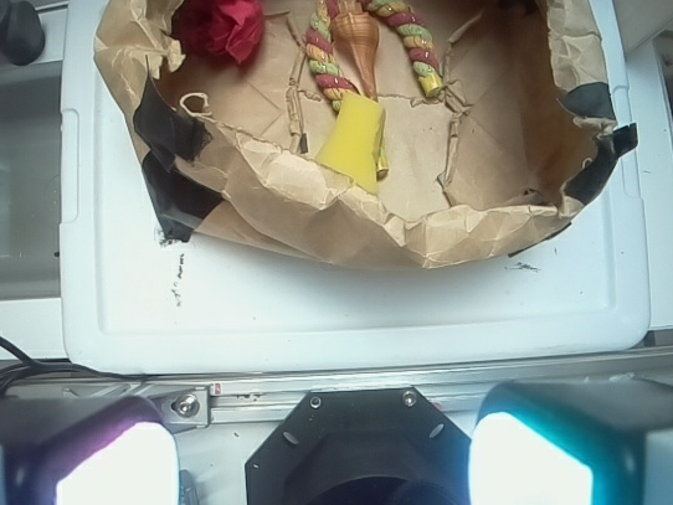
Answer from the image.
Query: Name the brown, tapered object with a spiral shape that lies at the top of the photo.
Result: A spiral seashell
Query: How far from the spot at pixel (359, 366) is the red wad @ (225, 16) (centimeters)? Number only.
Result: 23.4
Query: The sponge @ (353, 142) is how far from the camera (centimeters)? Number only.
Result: 25.2
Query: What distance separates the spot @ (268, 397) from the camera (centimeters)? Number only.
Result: 26.5
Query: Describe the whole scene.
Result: A crumpled brown paper bag with black tape on its edges lies open on a white plastic surface, holding a few colourful items. Below it are a metal rail and a black mechanical part, with two dark gripper parts showing bright glowing areas at the bottom corners.
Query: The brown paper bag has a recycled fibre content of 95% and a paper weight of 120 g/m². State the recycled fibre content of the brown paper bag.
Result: The brown paper bag has a recycled fibre content of 95%.
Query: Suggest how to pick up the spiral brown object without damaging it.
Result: Grip it gently around its wider part and avoid squeezing the thin tapered end.
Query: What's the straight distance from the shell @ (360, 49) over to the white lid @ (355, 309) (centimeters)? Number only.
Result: 17.1
